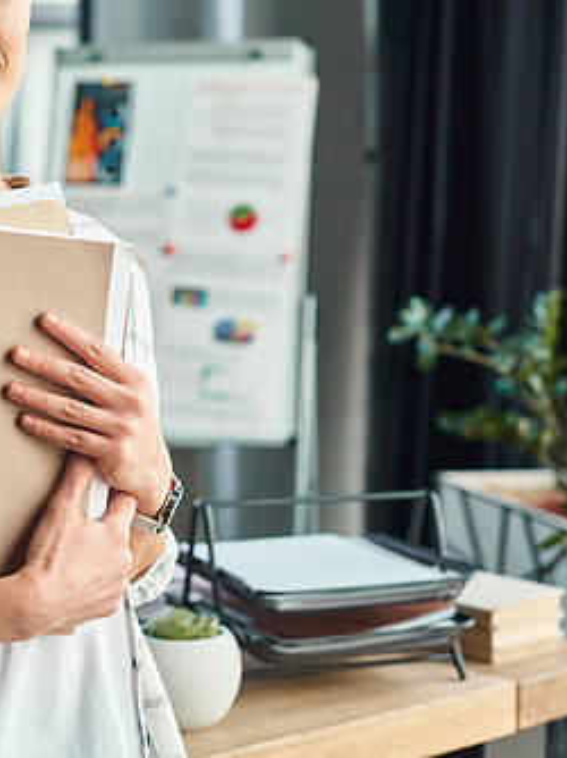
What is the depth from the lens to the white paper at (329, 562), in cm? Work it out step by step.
Edges: (214, 546), (444, 576)
Real size parallel to the image plane ≈ 27.2 cm
Size in pixels = √((444 − 214)² + (576 − 546)²) = 232 px
Focal length ≈ 980 px
Depth = focal length × real size / size in pixels = 980 × 27.2 / 232 = 114.9 cm
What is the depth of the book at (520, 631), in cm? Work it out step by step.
Edges: (461, 638), (562, 618)
Real size parallel to the image plane ≈ 12.8 cm
Size in pixels = √((562 − 461)² + (638 − 618)²) = 103 px
Depth = focal length × real size / size in pixels = 980 × 12.8 / 103 = 121.8 cm
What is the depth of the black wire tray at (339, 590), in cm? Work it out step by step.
Edges: (181, 556), (474, 569)
Real size parallel to the image plane ≈ 32.8 cm
Size in pixels = √((474 − 181)² + (569 − 556)²) = 293 px
Depth = focal length × real size / size in pixels = 980 × 32.8 / 293 = 109.7 cm
